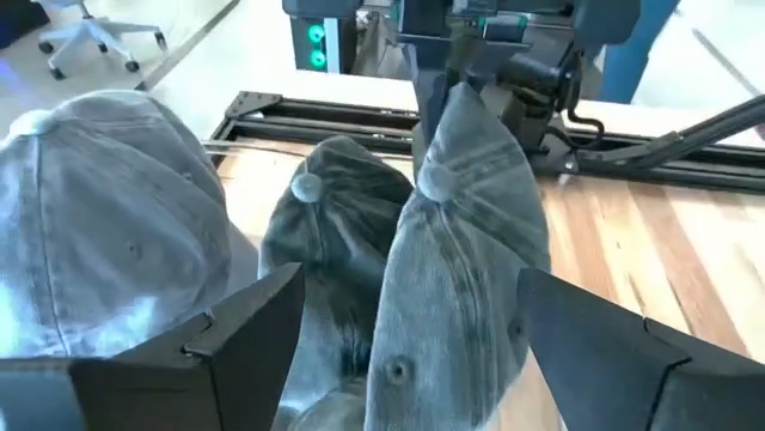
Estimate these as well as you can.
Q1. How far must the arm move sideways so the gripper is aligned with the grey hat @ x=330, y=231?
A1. Left by 0.038 m

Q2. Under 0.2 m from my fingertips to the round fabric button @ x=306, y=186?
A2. Yes

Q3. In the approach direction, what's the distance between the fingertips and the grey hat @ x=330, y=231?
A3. Approximately 0.084 m

